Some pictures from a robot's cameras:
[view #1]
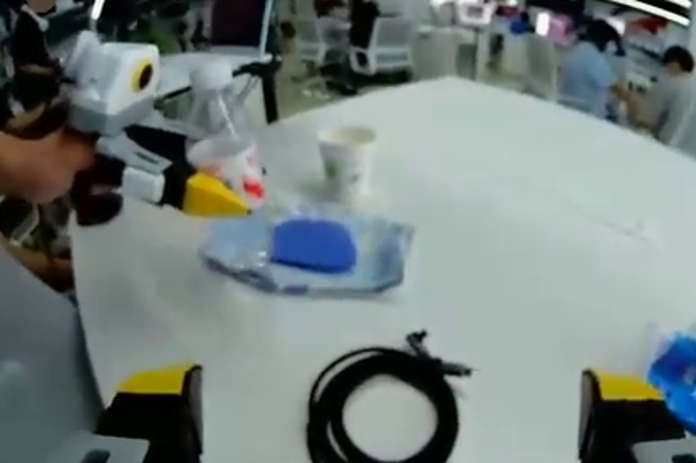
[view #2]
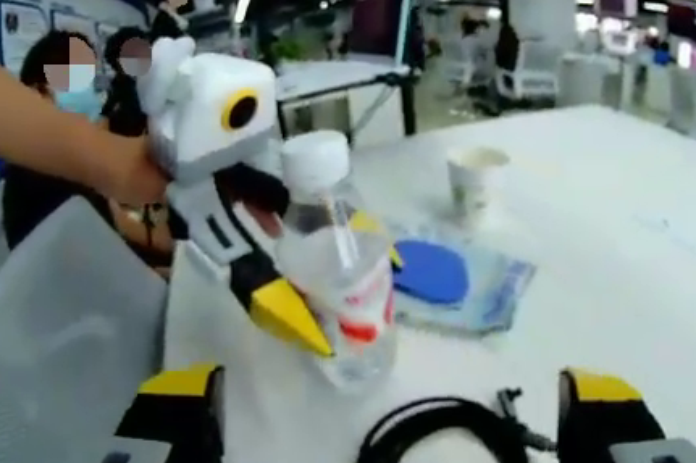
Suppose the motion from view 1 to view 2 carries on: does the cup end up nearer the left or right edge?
right
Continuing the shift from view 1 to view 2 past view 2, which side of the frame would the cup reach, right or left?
right
